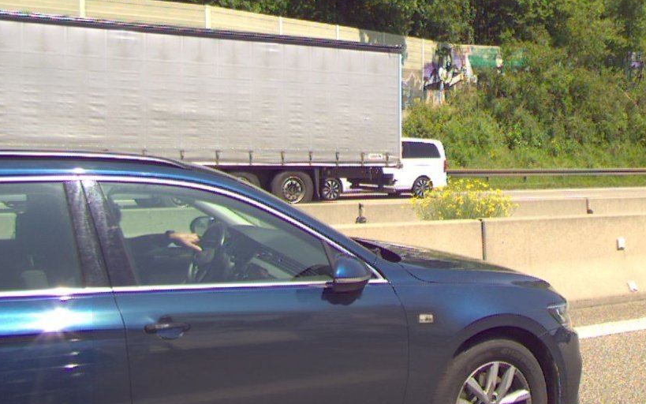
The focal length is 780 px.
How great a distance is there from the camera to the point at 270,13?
96.6ft

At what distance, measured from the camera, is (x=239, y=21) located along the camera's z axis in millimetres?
28053

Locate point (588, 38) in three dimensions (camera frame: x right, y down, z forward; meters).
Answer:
(15.67, -9.29, 44.12)

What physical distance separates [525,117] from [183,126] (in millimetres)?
26238

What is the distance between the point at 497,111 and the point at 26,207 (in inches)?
1575

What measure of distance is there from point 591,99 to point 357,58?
1029 inches

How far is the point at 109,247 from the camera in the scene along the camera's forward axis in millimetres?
2860

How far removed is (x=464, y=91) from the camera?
4203cm

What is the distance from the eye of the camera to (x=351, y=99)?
18.8m

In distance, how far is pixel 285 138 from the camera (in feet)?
59.6

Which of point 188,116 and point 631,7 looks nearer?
point 188,116

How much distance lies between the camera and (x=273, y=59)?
17.9 meters

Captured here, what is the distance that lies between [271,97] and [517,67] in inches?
1042

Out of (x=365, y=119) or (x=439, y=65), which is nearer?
(x=365, y=119)

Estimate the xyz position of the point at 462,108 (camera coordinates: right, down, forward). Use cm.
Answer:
(734, -474, 4005)

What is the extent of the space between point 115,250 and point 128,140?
1417 centimetres

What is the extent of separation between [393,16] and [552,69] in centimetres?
890

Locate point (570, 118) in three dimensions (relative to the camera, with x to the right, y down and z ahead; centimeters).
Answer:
(1363, -437, 4147)

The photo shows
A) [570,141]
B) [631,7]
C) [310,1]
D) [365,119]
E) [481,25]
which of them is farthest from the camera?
[481,25]

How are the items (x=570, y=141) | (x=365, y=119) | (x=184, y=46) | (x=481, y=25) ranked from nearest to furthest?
(x=184, y=46) → (x=365, y=119) → (x=570, y=141) → (x=481, y=25)

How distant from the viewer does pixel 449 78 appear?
43.2 meters

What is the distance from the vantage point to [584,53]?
4370cm

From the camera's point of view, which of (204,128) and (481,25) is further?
(481,25)
